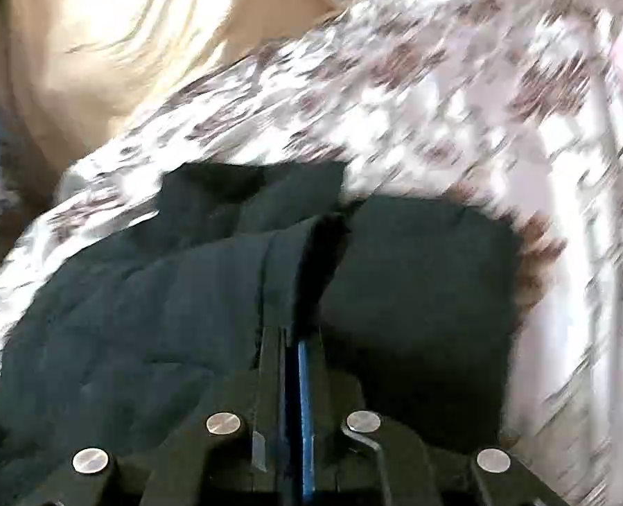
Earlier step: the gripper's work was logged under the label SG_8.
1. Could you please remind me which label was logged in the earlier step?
The label logged in the earlier step was SG_8.
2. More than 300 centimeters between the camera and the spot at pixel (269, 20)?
no
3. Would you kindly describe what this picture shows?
A black gripper is positioned at a piece of dark folded fabric lying on a white cover with a brownish floral pattern, with a shiny golden-tan fabric at the upper left.
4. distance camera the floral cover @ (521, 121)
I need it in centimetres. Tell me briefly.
Estimated at 46.0 centimeters.
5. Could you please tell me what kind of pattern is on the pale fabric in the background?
Brownish floral pattern
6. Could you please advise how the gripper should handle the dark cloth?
Pinch a folded edge of the cloth gently and lift it slowly so that it doesn't snag or pull up the fabric beneath.
